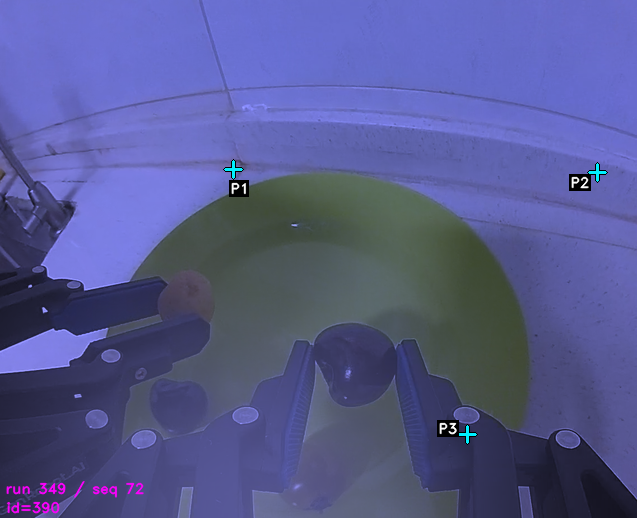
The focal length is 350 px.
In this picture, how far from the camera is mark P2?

16.5 cm

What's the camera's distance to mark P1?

26.9 cm

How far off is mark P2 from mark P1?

27.0 cm

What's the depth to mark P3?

6.7 cm

